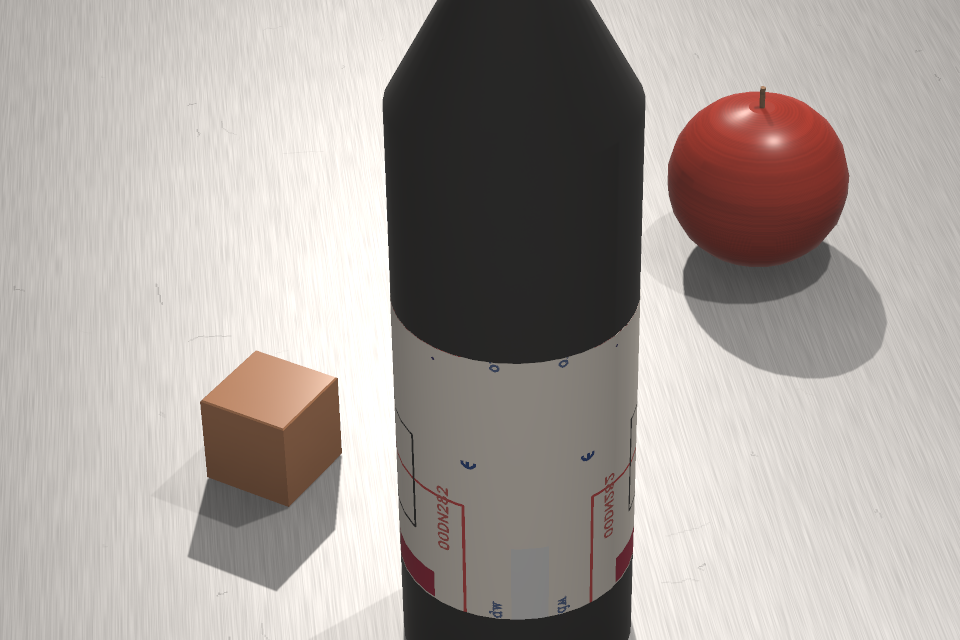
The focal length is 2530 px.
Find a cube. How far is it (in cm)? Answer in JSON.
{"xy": [271, 427], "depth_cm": 101.7}
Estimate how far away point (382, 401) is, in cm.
109.6
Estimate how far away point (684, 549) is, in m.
1.013
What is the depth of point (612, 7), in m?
1.387
